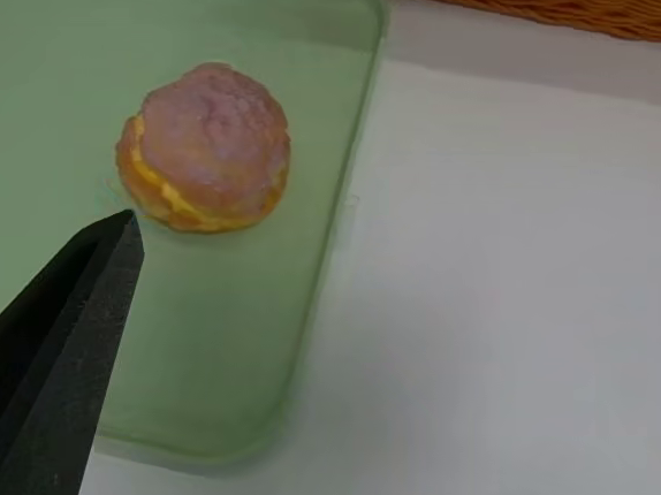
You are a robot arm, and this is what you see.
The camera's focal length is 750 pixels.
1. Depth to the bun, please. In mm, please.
319 millimeters
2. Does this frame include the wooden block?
No
